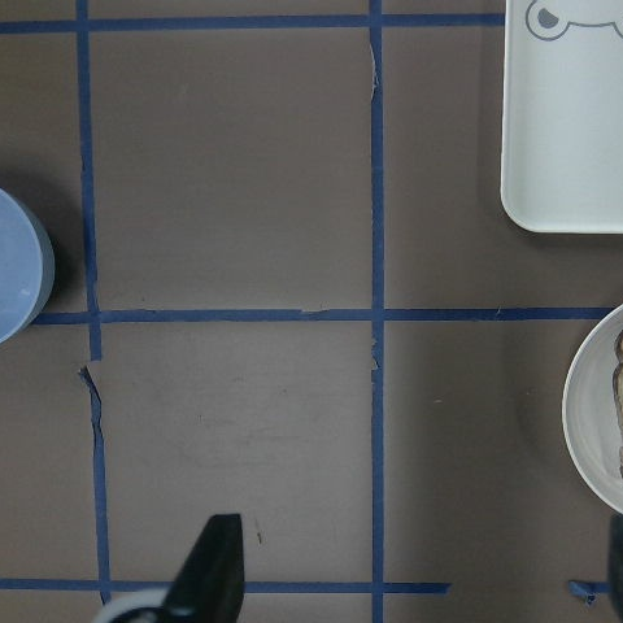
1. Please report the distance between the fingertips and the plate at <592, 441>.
37.9 centimetres
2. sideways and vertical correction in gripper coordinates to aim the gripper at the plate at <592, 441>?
right 16.5 centimetres and down 8.6 centimetres
